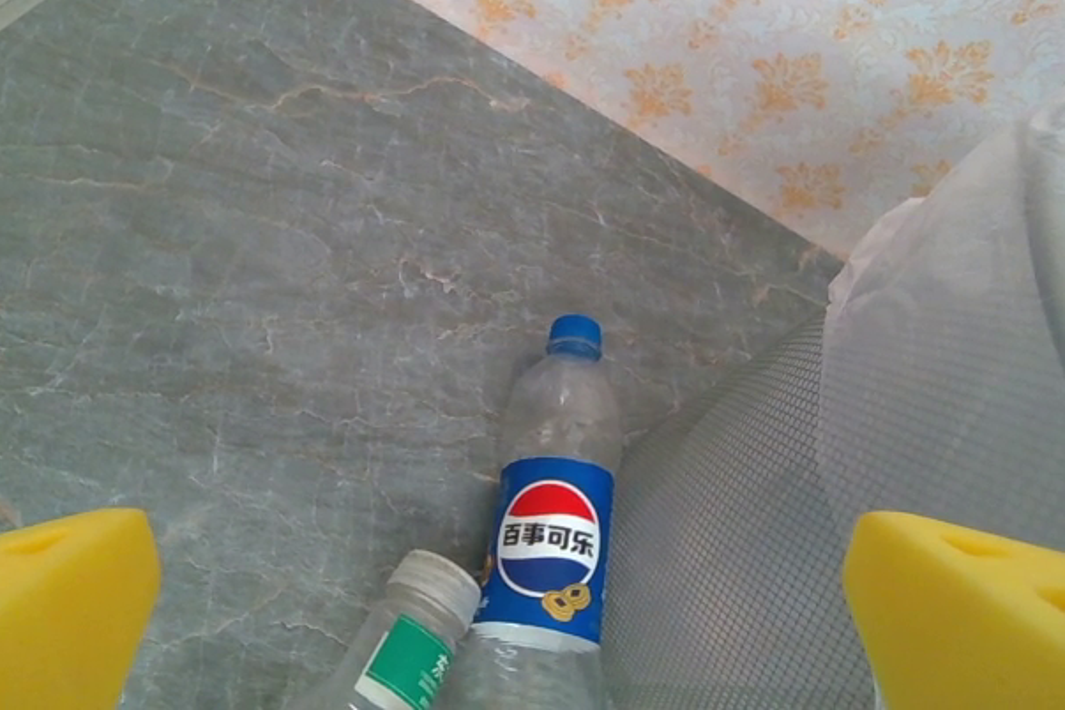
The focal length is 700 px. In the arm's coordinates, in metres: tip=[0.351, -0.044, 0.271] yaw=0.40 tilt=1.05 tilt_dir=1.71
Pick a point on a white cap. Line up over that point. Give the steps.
White cap: at (426, 573)
Going straight down, the gripper lands at: (264, 652)
Offset right in the image ~ 0.059 m
Offset up in the image ~ 0.030 m
Image right, in the arm's axes = (cos(yaw), sin(yaw)) = (cos(0.40), sin(0.40)) = (0.921, 0.389)
Image up, in the arm's axes = (-sin(yaw), cos(yaw)) = (-0.389, 0.921)
Move = offset right * image right + offset up * image up = 0.059 * (0.921, 0.389) + 0.030 * (-0.389, 0.921) = (0.043, 0.051) m
New position = tip + move = (0.351, -0.044) + (0.043, 0.051) = (0.394, 0.007) m
Distance to move = sqrt(0.043**2 + 0.051**2) = 0.067 m
Lined up to begin with (within 0.02 m)? 0.067 >= 0.02, so no
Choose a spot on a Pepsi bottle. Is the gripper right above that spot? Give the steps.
Pepsi bottle: at (528, 657)
Going straight down, the gripper lands at: (264, 652)
Offset right in the image ~ 0.125 m
Offset up in the image ~ 0.000 m
Image right, in the arm's axes = (cos(yaw), sin(yaw)) = (cos(0.40), sin(0.40)) = (0.921, 0.389)
Image up, in the arm's axes = (-sin(yaw), cos(yaw)) = (-0.389, 0.921)
Move = offset right * image right + offset up * image up = 0.125 * (0.921, 0.389) + 0.000 * (-0.389, 0.921) = (0.115, 0.049) m
New position = tip + move = (0.351, -0.044) + (0.115, 0.049) = (0.466, 0.005) m
Distance to move = sqrt(0.115**2 + 0.049**2) = 0.125 m
Lined up (within 0.02 m)? 0.125 >= 0.02, so no
